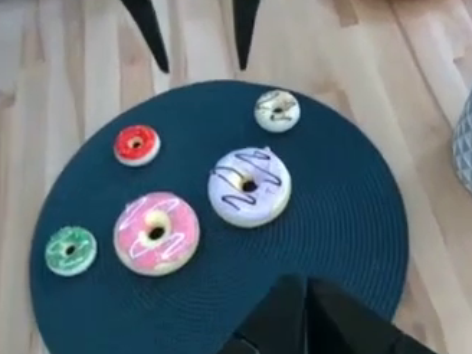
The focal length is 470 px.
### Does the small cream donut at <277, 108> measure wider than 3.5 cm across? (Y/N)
Y

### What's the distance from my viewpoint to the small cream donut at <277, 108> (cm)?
51.1 cm

